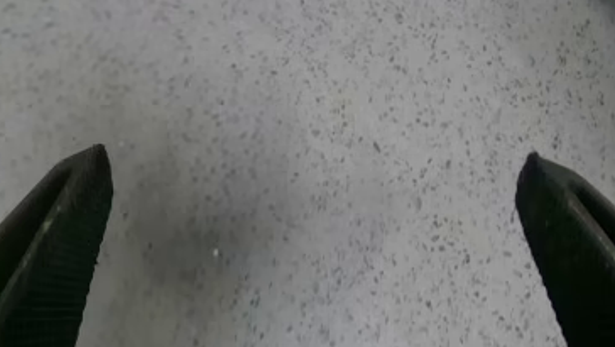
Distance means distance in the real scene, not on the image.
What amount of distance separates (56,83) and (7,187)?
0.071 meters

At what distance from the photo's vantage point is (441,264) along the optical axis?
1.066ft

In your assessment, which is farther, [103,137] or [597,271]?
[103,137]

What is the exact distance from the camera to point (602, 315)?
9.5 centimetres

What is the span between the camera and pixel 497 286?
12.79 inches

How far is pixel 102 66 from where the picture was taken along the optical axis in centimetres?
33.9

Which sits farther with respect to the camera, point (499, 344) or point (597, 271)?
point (499, 344)

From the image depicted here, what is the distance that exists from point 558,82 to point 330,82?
0.148 meters

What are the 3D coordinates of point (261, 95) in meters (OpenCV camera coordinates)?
(-0.030, -0.049, 0.343)

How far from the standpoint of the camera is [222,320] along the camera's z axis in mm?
304

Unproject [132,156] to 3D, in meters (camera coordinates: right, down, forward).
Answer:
(-0.107, -0.010, 0.325)

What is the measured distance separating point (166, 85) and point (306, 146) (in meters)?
0.096

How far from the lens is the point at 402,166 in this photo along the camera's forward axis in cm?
34.0

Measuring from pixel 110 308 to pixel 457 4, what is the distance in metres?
0.292

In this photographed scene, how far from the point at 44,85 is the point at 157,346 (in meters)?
0.176

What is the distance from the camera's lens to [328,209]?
32.8cm

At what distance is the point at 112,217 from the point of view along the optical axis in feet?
1.024

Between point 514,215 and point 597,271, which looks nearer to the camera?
point 597,271

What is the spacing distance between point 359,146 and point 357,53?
0.063 meters

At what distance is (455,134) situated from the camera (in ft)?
1.144

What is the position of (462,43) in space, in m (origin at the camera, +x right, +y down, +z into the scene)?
(0.100, -0.084, 0.367)
